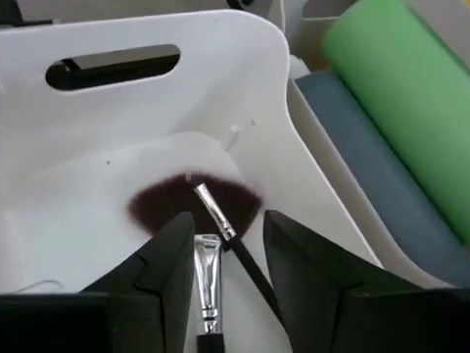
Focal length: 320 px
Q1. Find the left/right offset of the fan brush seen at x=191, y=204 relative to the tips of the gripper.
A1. It comes to 1.7 centimetres to the left.

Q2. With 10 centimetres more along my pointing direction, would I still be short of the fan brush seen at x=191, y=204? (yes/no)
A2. No.

